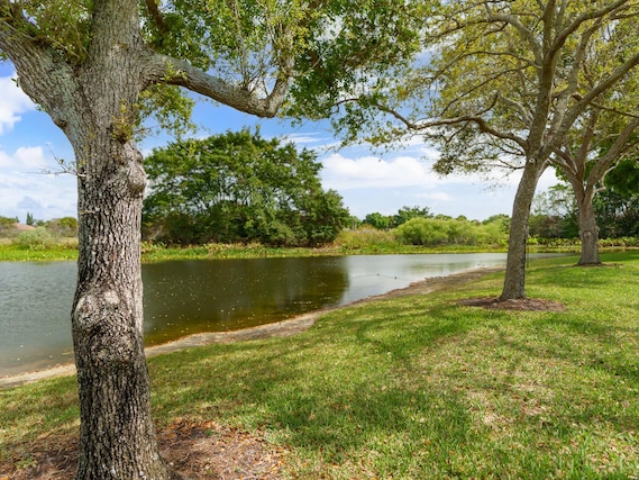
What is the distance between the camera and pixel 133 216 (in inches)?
108

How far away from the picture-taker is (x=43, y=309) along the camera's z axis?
41.6 ft

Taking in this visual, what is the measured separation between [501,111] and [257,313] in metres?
10.5

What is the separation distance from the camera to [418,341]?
6.05 meters

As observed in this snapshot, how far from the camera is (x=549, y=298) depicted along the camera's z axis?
8.43 m

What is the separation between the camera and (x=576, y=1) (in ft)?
30.5

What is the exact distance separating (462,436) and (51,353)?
946 cm

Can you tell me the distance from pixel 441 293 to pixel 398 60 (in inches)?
316

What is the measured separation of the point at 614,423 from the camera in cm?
342

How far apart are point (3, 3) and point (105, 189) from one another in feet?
4.67

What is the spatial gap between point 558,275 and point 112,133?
1376 cm

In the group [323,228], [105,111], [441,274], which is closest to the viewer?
[105,111]

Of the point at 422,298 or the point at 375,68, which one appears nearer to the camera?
the point at 375,68

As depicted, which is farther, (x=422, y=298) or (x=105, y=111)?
(x=422, y=298)

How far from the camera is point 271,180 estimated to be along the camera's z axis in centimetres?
4205

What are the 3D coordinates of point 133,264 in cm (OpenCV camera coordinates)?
(-141, 19, 271)

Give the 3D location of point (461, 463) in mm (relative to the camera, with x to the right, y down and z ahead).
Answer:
(1146, 1813, 2962)

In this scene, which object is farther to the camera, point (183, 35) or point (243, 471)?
point (183, 35)

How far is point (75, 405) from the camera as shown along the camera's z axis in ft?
15.2

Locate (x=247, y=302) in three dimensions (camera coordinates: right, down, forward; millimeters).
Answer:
(-2792, 2436, 13968)

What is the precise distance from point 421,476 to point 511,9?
35.8 feet

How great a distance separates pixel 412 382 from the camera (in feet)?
14.7

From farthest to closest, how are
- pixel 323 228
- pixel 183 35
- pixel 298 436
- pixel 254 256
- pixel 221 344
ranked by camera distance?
pixel 323 228
pixel 254 256
pixel 221 344
pixel 183 35
pixel 298 436
